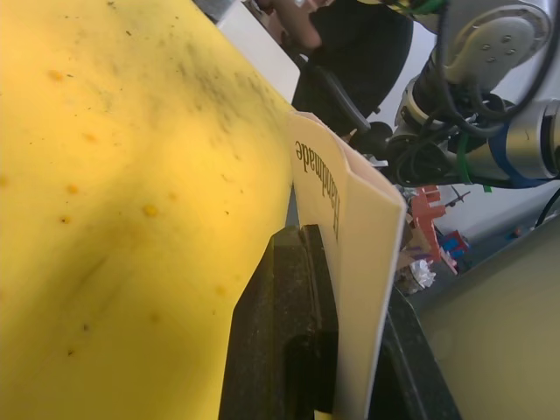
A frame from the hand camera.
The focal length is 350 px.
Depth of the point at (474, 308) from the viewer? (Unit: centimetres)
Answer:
20.9 centimetres
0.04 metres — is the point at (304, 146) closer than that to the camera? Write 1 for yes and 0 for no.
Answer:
0
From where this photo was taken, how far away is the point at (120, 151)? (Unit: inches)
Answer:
6.8 inches
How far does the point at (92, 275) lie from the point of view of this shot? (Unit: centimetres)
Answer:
12.9 centimetres
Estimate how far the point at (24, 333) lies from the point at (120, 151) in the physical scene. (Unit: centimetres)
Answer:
9.5 centimetres
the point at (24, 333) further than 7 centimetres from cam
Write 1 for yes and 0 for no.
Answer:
1
